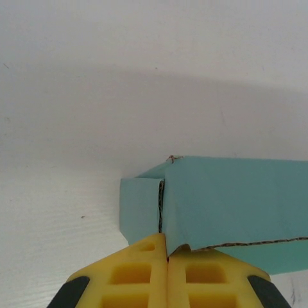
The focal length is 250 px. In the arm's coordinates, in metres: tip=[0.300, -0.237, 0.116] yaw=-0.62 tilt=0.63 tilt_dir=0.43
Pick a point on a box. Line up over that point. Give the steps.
Box: pixel (258, 199)
Going straight down, the gripper lands at: (130, 214)
Error right in the picture ≈ 0.025 m
Error up in the picture ≈ 0.018 m
Picture right, in the arm's axes = (cos(yaw), sin(yaw)) = (cos(-0.62), sin(-0.62)) = (0.814, -0.581)
Picture up, in the arm's axes = (-sin(yaw), cos(yaw)) = (0.581, 0.814)
Move = error right × picture right + error up × picture up = 0.025 × (0.814, -0.581) + 0.018 × (0.581, 0.814) = (0.031, 0.000) m
Target = tip + move = (0.300, -0.237) + (0.031, 0.000) = (0.331, -0.237) m
Distance to move = √(0.031² + 0.000²) = 0.031 m
Lined up already (within 0.02 m)? 0.031 ≥ 0.02, so no
